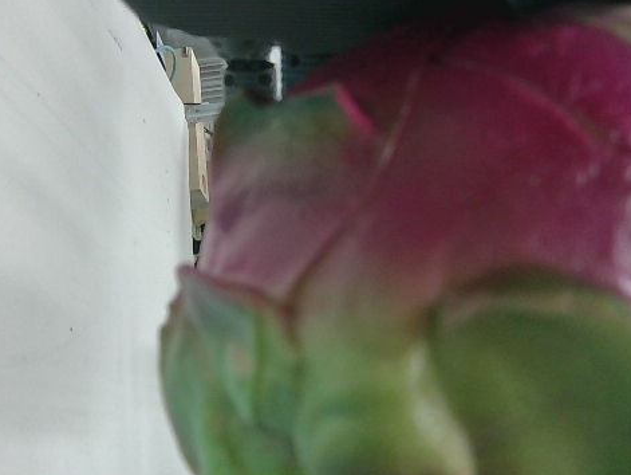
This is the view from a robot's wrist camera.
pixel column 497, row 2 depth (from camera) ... 3.4 in
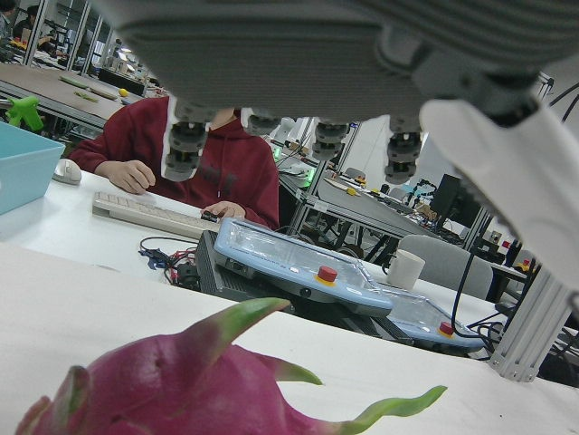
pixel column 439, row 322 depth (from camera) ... 35.8 in
